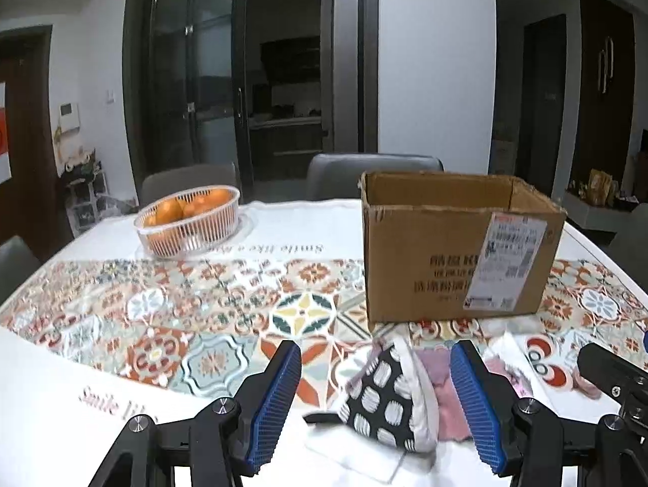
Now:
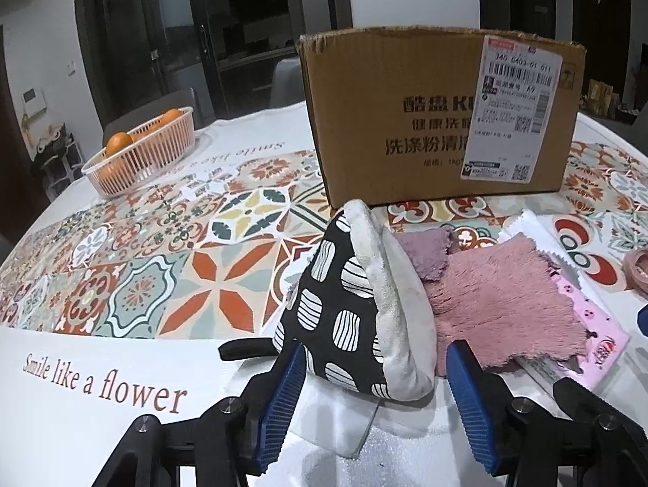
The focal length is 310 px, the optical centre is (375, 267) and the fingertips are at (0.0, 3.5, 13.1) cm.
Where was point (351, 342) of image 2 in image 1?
[396, 420]
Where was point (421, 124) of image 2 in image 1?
[440, 273]
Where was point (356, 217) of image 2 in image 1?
[403, 353]
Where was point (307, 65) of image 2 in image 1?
[369, 226]
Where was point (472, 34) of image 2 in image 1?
[484, 213]
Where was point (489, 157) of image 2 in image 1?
[485, 294]
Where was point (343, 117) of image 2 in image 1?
[388, 266]
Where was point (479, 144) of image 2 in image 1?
[478, 286]
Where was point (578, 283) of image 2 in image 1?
[531, 388]
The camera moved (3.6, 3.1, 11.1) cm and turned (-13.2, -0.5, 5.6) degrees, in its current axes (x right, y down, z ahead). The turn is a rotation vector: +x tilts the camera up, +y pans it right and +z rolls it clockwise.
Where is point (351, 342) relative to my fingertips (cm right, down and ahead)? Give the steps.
Same point in image 1: (396, 420)
Lens distortion: too large to triangulate
Depth by eye ~ 12.1 cm
Right of the camera = (x - centre x) * depth / focal length = (351 - 375) * 12.1 / 310 = -0.9 cm
Down from the camera = (y - centre y) * depth / focal length = (342 - 267) * 12.1 / 310 = 2.9 cm
From the fingertips = (right, down, depth) - fingertips = (-0.9, 2.9, 12.1) - (0.0, 3.5, 13.1) = (-0.9, -0.6, -1.0) cm
Would closing now pinch that exact spot? yes
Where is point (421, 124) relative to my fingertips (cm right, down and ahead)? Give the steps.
Same point in image 1: (440, 273)
Lens distortion: too large to triangulate
Depth by eye ~ 21.2 cm
Right of the camera ~ 3.4 cm
Down from the camera ~ -10.6 cm
From the fingertips = (right, down, depth) - fingertips = (3.4, -10.6, 21.2) - (0.0, 3.5, 13.1) = (3.4, -14.1, 8.1) cm
Would closing now pinch that exact spot? no
